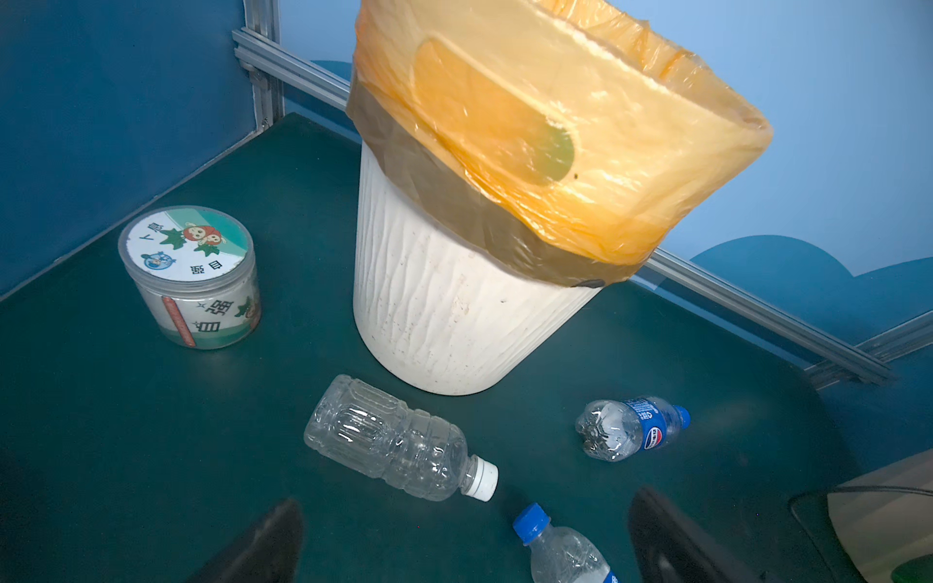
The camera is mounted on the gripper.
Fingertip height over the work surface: 21.2 cm.
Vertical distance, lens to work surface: 31.2 cm.
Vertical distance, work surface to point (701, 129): 28.7 cm.
